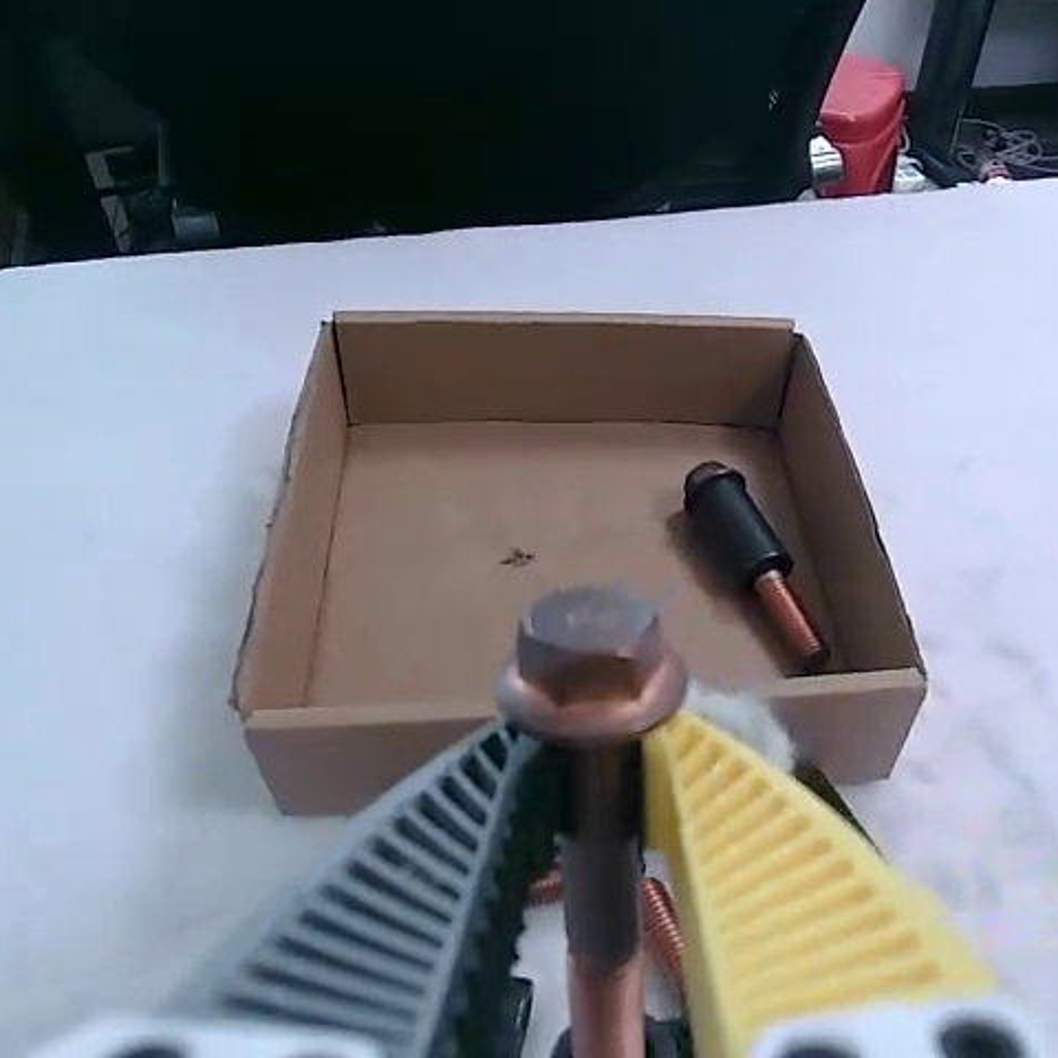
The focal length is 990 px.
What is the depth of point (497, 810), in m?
0.103
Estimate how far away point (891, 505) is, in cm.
34.0
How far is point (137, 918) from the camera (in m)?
0.226
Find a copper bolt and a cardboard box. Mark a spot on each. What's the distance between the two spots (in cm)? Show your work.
Copper bolt: at (589, 664), depth ≈ 11.1 cm
Cardboard box: at (287, 549), depth ≈ 26.5 cm
Offset in the image plane ≈ 8.7 cm
Depth offset = 26.5 - 11.1 = 15.4 cm
Total distance = √(offset in the image plane² + depth offset²) = √(8.7² + 15.4²) = 17.7 cm
